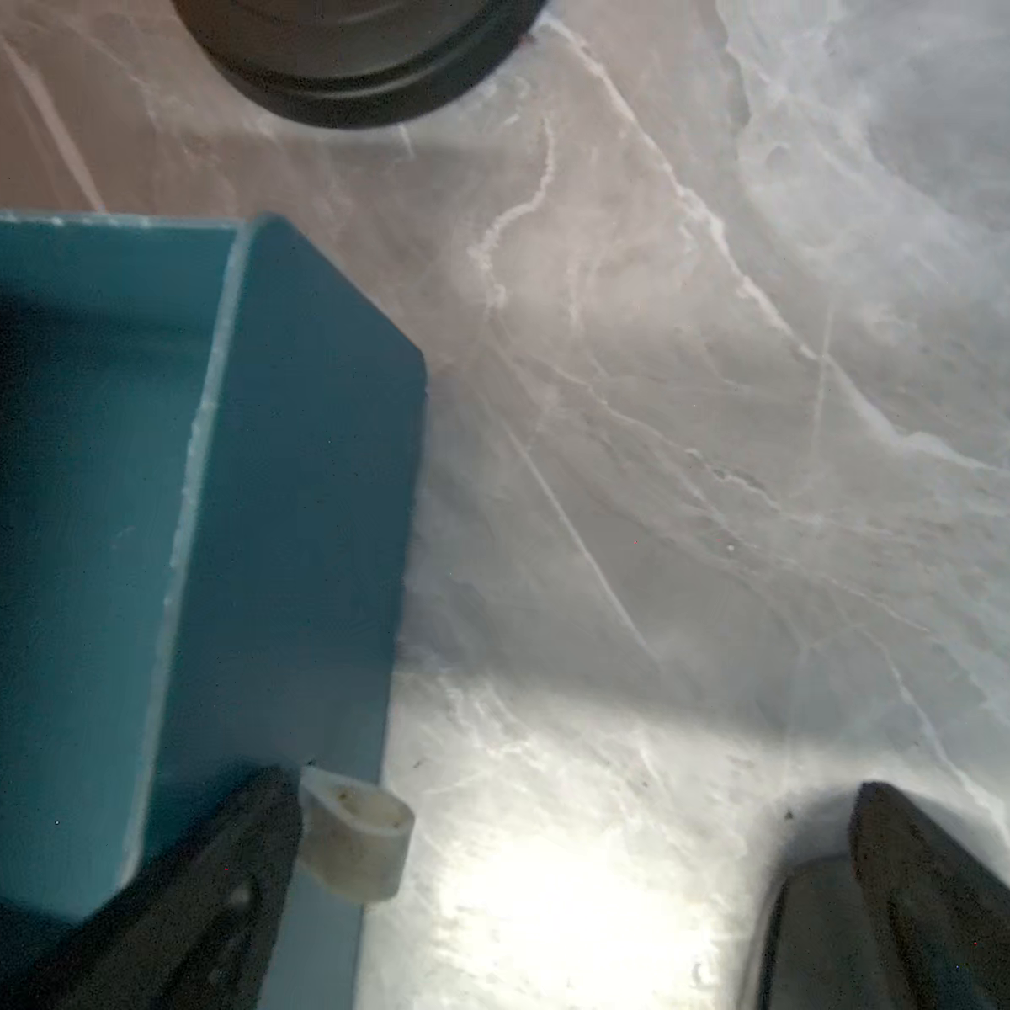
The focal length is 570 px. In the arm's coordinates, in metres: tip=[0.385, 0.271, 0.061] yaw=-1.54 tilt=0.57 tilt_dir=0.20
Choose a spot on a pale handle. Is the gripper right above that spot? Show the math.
Pale handle: pixel (353, 830)
Going straight down, the gripper lands at: (598, 732)
Gap right in the picture ≈ -0.041 m
Gap up in the picture ≈ -0.005 m
Picture right, in the arm's axes = (cos(yaw), sin(yaw)) = (cos(-1.54), sin(-1.54)) = (0.031, -1.000)
Picture up, in the arm's axes = (-sin(yaw), cos(yaw)) = (1.000, 0.031)
Move = gap right * picture right + gap up * picture up = -0.041 * (0.031, -1.000) + (-0.005) * (1.000, 0.031) = (-0.006, 0.041) m
New position = tip + move = (0.385, 0.271) + (-0.006, 0.041) = (0.379, 0.312) m
Distance to move = sqrt((-0.006)^2 + 0.041^2) = 0.041 m
Lined up (within 0.02 m)? 0.041 >= 0.02, so no
